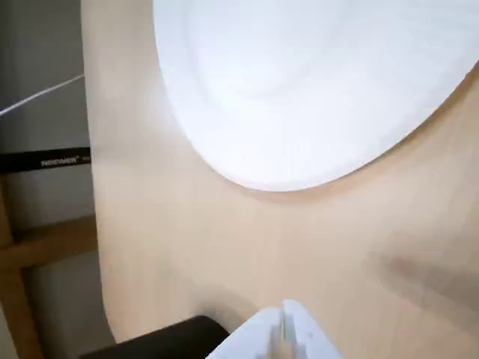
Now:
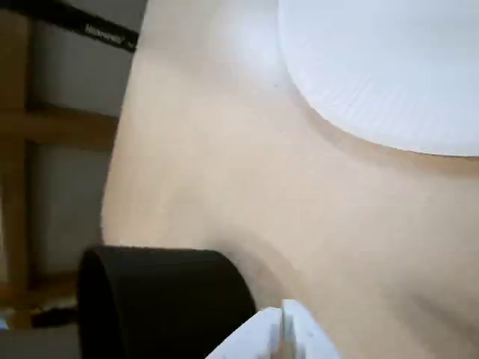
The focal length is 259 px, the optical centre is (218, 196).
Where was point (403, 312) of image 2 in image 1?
[372, 294]
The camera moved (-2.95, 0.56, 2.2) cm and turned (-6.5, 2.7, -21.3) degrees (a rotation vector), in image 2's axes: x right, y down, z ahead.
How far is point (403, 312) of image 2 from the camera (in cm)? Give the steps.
In image 1: (372, 294)
Lens distortion: small
Corrected for the turn = (372, 294) rotated by (6.5, -2.7, 21.3) degrees = (312, 304)
Parallax in x = 312 - 403 = -91 px
Pixels from centre = 312 - 218 = 94 px
Depth = (focal length * move right - pixels from centre * move ahead) / parallax = (259 * (-2.95) - 94 * 2.2) / (-91) = (-764.05 - 206.8) / (-91) = -970.85 / (-91) = 10.7 cm
